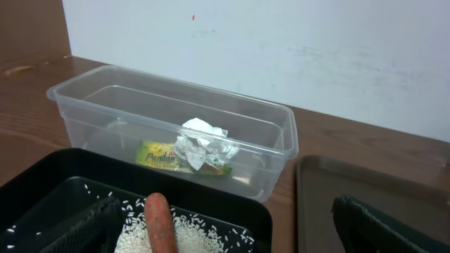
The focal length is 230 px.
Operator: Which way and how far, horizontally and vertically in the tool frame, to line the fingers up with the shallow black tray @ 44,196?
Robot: Left: 215mm; down: 119mm.
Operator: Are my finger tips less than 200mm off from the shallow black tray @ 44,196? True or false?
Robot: False.
